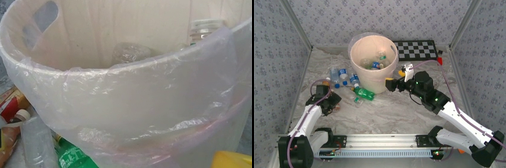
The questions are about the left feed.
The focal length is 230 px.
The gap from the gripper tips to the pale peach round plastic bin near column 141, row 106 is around 2.2 inches.
